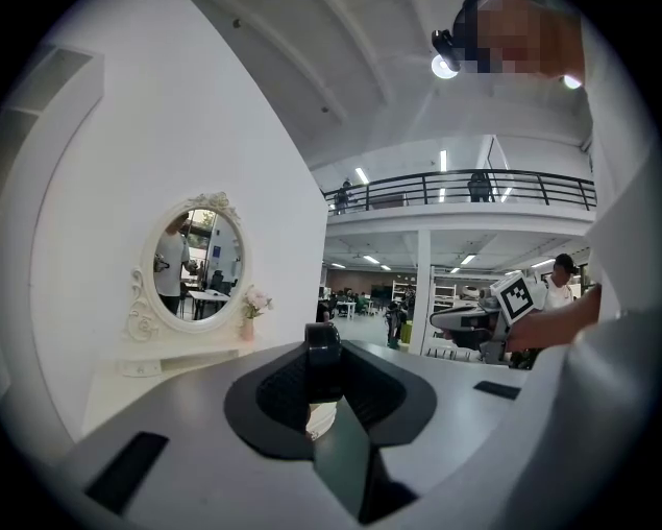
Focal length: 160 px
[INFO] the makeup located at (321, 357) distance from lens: 0.3 feet
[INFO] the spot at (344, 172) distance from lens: 16.4 feet
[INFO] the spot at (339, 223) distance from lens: 12.2 feet
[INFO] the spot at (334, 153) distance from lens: 14.2 feet
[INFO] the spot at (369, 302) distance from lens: 18.0 feet
